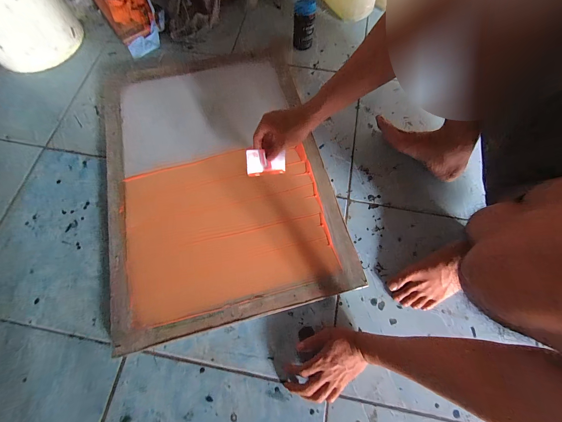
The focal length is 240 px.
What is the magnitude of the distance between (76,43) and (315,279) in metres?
0.991

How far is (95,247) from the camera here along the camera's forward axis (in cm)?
53.4

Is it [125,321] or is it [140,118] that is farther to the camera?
[140,118]

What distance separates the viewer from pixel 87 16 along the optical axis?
2.513 feet

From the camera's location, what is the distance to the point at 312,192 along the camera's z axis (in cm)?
55.9

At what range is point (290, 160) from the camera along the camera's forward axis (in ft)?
1.931

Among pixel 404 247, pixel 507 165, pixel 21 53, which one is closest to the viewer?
pixel 507 165

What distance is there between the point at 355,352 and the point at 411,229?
30.1 centimetres

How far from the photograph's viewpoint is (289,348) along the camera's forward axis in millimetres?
466

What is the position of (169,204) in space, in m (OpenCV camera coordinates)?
(-0.259, -0.016, 0.551)

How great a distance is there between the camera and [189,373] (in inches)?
18.18

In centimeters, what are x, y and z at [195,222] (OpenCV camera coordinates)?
(-19.5, 2.5, 54.1)

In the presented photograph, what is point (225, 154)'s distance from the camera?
590 mm

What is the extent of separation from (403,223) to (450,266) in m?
0.128

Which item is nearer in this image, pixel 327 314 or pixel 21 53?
pixel 327 314

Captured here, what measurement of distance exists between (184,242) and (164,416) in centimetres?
32.1

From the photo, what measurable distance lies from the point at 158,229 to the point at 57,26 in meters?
0.677

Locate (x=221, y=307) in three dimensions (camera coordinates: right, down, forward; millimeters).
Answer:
(-118, 194, 476)

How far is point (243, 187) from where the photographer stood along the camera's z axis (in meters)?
0.568

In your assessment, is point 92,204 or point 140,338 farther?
point 92,204

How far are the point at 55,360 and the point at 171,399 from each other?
0.244 meters

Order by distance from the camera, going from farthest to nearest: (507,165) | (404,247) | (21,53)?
(21,53) → (404,247) → (507,165)

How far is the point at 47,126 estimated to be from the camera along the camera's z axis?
0.654m
